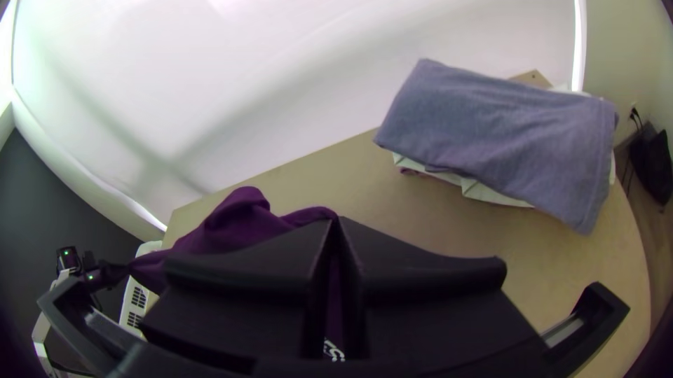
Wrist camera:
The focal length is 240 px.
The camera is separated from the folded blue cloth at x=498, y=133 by 227 millimeters.
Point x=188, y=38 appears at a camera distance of 387 millimeters.
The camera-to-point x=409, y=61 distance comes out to 451 millimeters.
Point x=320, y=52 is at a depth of 441 millimeters.
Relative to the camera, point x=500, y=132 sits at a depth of 226 millimeters.
